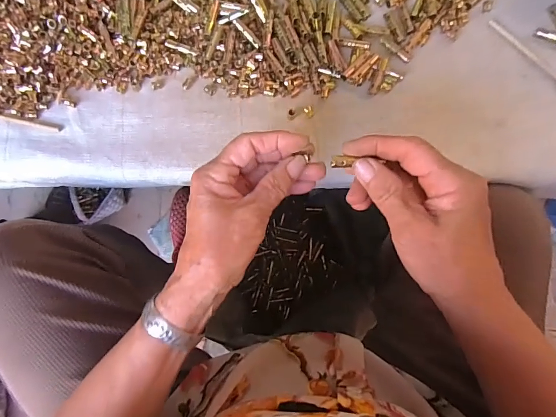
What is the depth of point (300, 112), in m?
0.382
